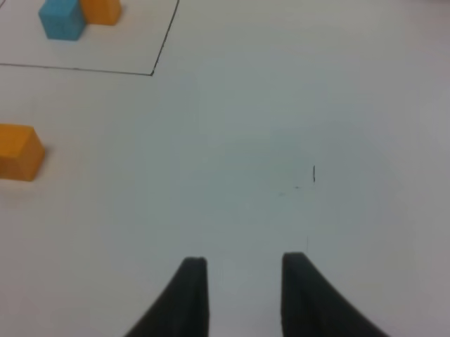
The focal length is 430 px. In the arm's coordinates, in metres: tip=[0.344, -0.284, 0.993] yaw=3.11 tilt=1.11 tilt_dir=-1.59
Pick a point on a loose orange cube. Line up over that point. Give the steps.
Loose orange cube: pixel (20, 151)
Spot straight below the gripper: below the image
Gap right in the image ~ -0.194 m
Gap up in the image ~ 0.231 m
Image right, in the arm's axes = (cos(yaw), sin(yaw)) = (cos(3.11), sin(3.11)) = (-1.000, 0.032)
Image up, in the arm's axes = (-sin(yaw), cos(yaw)) = (-0.032, -1.000)
Move = gap right * image right + gap up * image up = -0.194 * (-1.000, 0.032) + 0.231 * (-0.032, -1.000) = (0.187, -0.237) m
New position = tip + move = (0.344, -0.284) + (0.187, -0.237) = (0.531, -0.521) m
Length of the move = sqrt(0.187**2 + (-0.237)**2) = 0.302 m
Lined up before the move (within 0.02 m)? 0.302 >= 0.02, so no
